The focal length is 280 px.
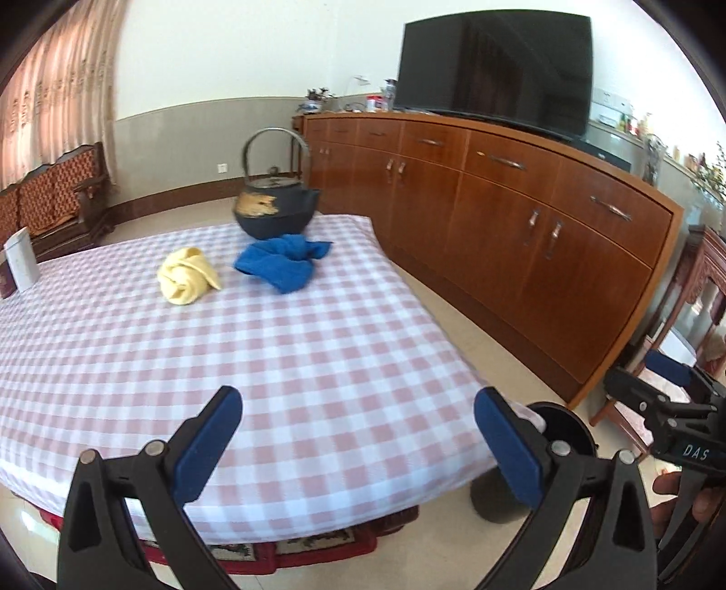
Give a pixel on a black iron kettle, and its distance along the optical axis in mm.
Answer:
[274, 208], 394 mm

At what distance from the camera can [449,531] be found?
1.468 ft

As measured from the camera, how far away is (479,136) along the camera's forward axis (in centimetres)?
78.1

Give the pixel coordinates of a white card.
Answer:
[20,266]

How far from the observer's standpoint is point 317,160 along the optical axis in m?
1.824

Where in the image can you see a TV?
(494, 68)

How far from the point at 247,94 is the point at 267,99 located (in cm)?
20.6

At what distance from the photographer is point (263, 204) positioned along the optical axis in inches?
15.35

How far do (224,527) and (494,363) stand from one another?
967mm

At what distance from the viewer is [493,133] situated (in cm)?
72.9

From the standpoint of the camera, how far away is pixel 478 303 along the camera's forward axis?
1.023 metres

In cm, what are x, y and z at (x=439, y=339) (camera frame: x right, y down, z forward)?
(8.9, 3.1, 28.0)

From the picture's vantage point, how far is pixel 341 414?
0.666ft

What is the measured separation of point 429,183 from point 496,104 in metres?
0.534

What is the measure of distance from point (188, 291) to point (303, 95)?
8.895ft

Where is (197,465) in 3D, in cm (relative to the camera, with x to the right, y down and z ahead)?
(-4.9, 4.8, 6.6)

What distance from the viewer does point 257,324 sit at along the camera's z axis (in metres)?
0.279

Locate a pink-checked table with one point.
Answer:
(273, 363)

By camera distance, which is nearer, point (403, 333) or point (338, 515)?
point (338, 515)

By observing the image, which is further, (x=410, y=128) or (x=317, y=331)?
(x=410, y=128)

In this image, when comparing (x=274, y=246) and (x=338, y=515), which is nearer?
(x=338, y=515)
